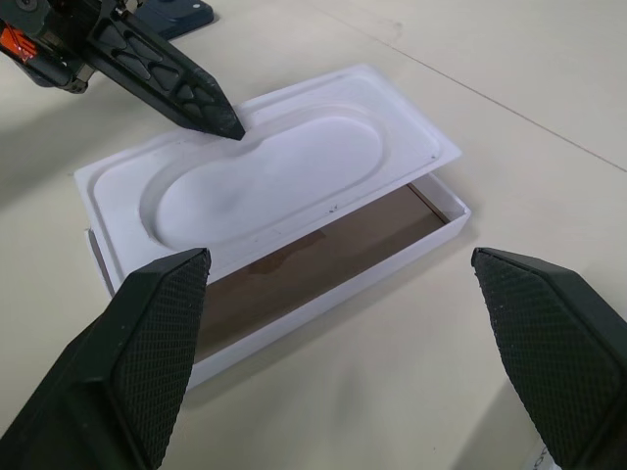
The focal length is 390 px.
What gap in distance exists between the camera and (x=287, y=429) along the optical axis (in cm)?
14.8

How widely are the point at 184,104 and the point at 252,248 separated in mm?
77

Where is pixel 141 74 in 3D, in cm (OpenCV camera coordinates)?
(-7.4, -7.1, 17.0)

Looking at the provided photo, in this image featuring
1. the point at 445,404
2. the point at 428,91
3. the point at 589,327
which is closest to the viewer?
the point at 589,327

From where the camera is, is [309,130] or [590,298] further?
[309,130]

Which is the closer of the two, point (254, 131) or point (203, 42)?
point (254, 131)

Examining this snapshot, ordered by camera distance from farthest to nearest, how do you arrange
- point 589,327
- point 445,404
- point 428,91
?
point 428,91, point 445,404, point 589,327

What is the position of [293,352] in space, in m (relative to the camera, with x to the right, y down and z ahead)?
(-0.006, 0.051, 0.167)

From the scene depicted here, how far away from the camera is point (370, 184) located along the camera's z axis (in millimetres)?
169

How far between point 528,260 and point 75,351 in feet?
0.299

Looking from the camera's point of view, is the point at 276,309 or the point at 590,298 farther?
the point at 276,309

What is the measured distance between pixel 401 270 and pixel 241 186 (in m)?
0.086

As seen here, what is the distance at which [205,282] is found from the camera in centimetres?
10.1

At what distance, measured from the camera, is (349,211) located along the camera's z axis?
6.39 inches

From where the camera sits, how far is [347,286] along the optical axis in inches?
6.93

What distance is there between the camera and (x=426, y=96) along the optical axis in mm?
269

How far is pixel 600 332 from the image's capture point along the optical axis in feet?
0.199

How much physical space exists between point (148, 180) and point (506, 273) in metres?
0.147

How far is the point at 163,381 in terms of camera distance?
2.74 inches

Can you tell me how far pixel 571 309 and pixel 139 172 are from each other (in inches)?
6.58

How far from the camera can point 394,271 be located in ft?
0.614

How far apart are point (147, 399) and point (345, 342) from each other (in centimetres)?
11.5

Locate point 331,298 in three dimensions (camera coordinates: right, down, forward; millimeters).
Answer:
(10, 28, 174)
